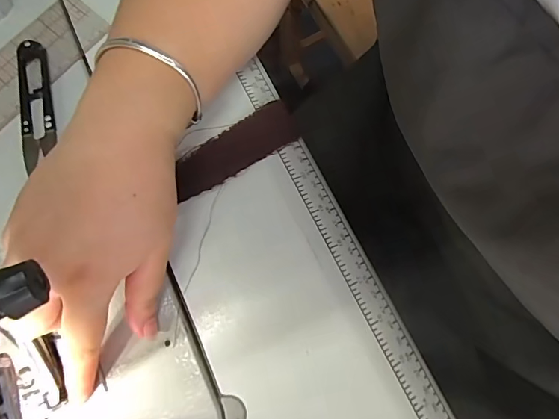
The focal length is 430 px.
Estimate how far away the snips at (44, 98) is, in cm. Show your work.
Opposite edges: (26, 39), (33, 170)
True size ≈ 9.0 cm
Size in pixels = sqrt((33 - 26)^2 + (170 - 39)^2) = 131 px
Depth = focal length * true size / size in pixels = 430 * 9.0 / 131 = 29.5 cm
